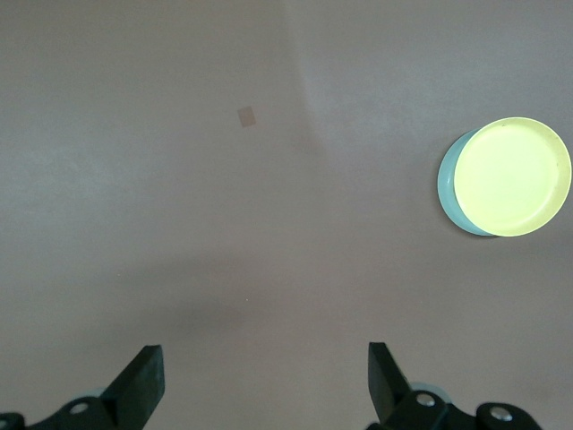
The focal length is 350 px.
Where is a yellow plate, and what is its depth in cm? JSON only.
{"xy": [512, 176], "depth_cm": 55.3}
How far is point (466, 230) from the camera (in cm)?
58.0
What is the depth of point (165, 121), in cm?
56.0
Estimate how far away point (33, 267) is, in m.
0.590
